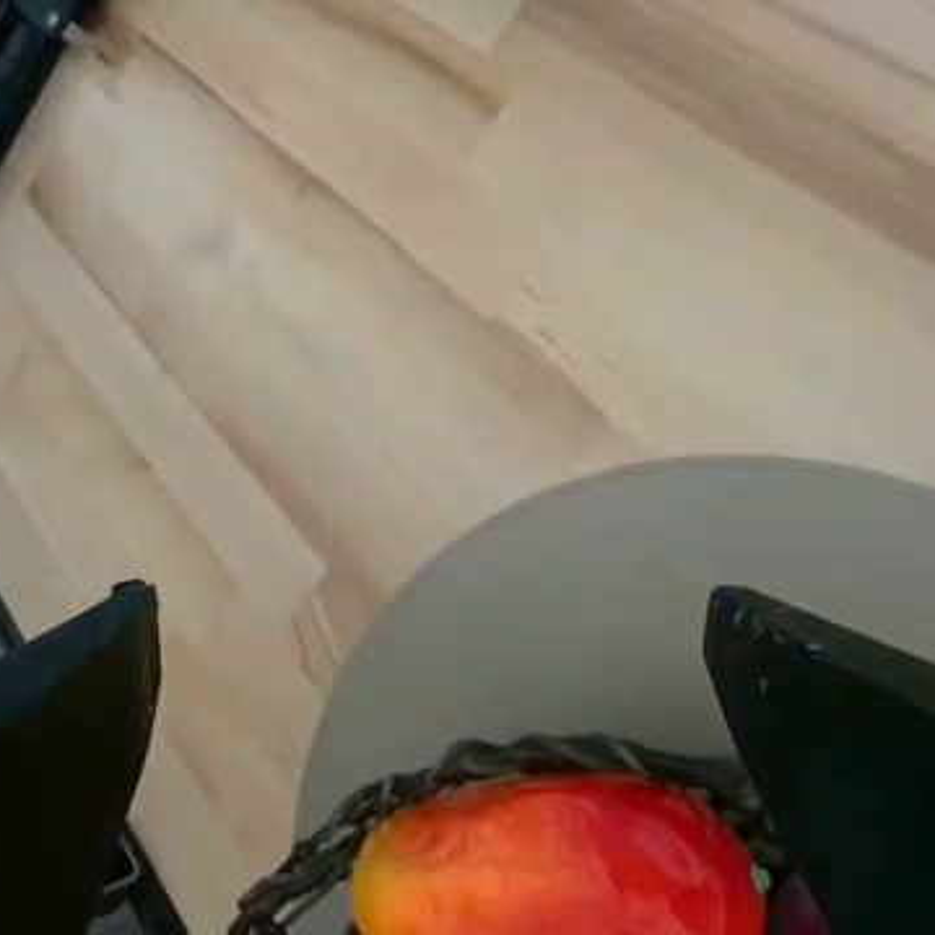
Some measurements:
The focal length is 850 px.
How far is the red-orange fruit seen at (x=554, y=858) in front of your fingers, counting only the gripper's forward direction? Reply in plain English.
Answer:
Something like 6.8 cm.
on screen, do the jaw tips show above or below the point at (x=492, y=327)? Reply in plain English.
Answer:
In the picture, the jaw tips are below the point at (x=492, y=327).
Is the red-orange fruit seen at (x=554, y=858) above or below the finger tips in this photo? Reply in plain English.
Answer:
The red-orange fruit seen at (x=554, y=858) appears below the finger tips in the photo.
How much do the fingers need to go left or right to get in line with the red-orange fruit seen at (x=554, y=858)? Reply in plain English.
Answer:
Around 3.7 cm to the right.
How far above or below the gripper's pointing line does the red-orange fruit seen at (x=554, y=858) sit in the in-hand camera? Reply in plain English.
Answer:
Looks like 10.8 cm down.
